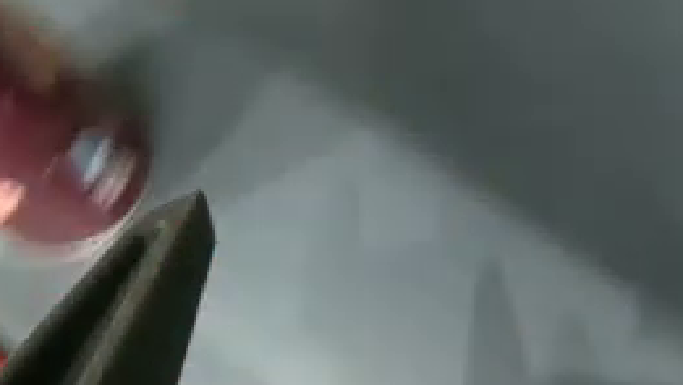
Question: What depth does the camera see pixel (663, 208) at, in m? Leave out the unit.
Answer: 0.31

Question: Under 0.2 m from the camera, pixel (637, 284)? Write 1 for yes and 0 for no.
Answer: 0

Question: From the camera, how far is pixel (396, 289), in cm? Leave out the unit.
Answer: 32

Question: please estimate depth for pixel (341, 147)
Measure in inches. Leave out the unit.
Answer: 14

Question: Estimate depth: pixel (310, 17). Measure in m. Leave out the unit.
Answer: 0.37

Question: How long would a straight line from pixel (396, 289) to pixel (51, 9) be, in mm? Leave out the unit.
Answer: 193

